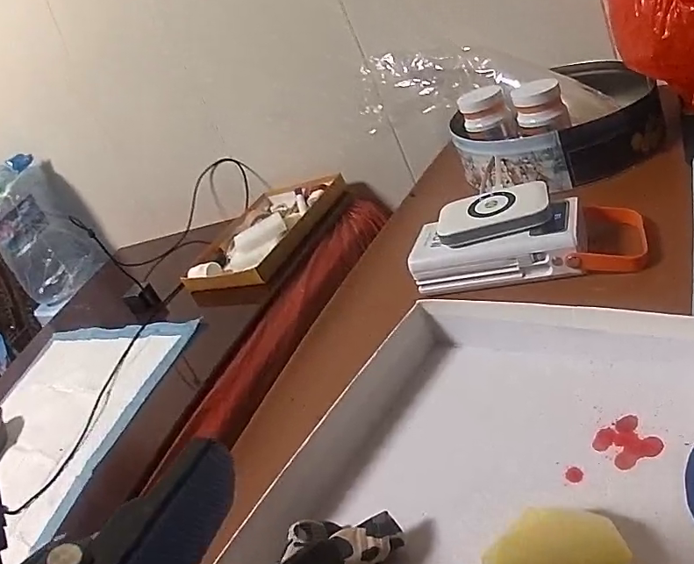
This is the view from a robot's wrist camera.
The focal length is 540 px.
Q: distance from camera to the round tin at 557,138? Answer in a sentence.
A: The camera sees the round tin at 557,138 at a depth of 0.490 m.
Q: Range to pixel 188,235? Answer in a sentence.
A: The range from the camera to pixel 188,235 is 1.228 m.
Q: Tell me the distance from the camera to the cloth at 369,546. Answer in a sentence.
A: The distance between the lens and the cloth at 369,546 is 0.261 m.
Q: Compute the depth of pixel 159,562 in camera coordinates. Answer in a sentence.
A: The depth of pixel 159,562 is 0.082 m.
